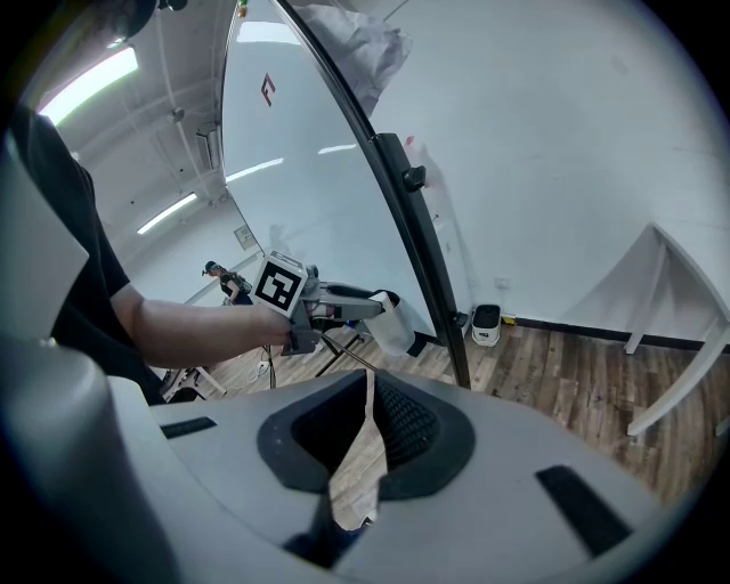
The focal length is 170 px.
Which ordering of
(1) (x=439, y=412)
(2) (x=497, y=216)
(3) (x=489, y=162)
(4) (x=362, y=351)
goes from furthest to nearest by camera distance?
(4) (x=362, y=351), (2) (x=497, y=216), (3) (x=489, y=162), (1) (x=439, y=412)

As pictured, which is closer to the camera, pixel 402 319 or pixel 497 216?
pixel 402 319

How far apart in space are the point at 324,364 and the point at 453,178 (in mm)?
1896

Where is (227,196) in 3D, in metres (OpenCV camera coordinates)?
(-3.504, -2.277, 3.265)

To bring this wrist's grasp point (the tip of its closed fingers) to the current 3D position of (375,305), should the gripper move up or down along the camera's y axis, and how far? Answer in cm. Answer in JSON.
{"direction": "up", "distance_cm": 2.6}

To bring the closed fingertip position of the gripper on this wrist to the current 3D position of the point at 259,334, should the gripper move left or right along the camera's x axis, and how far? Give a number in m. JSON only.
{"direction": "left", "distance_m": 0.166}

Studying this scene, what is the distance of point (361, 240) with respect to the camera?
291 mm

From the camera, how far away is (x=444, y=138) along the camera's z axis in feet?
2.345

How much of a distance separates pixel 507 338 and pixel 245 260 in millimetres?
5046

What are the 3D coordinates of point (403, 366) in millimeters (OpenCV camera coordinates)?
(268, 611, 1260)

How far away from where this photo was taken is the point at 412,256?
0.735ft

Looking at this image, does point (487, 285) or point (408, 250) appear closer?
point (408, 250)

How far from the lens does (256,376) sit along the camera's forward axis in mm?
1973

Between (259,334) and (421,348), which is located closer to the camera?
(259,334)

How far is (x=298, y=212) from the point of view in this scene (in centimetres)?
39.0

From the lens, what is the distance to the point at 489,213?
2.639 ft

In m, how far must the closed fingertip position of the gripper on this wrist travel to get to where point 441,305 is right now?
0.168

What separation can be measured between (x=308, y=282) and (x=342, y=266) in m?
0.149

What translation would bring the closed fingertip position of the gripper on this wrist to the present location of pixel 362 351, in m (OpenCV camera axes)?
(-0.055, 0.549, 1.465)

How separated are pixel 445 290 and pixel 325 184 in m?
0.254

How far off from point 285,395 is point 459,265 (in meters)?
1.197

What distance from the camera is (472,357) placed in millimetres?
1028

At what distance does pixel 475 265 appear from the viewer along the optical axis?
3.431ft

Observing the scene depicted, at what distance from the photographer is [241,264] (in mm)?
3725

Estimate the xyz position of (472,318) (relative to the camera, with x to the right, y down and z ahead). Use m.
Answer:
(0.755, 0.221, 1.131)

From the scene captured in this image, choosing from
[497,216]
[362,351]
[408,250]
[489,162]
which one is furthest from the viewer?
[362,351]

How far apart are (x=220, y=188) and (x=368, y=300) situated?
484.5 cm
